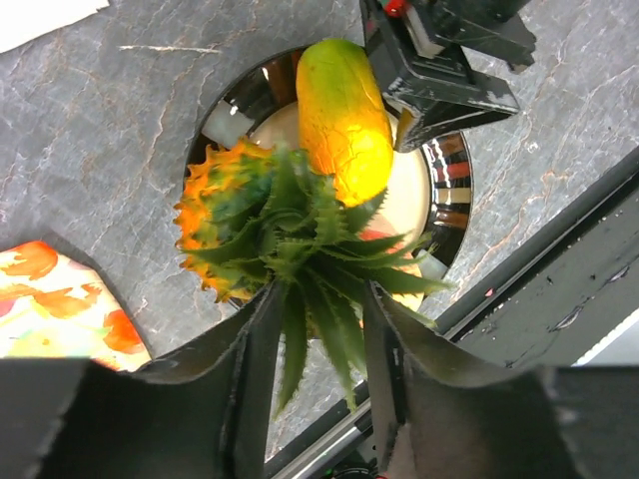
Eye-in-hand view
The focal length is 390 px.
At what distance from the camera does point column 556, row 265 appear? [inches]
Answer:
15.1 inches
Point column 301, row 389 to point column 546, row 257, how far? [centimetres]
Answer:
27.1 centimetres
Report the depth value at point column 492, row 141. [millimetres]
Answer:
340 millimetres
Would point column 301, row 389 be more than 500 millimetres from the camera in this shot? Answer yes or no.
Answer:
no
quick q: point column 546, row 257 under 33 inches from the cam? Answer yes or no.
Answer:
yes
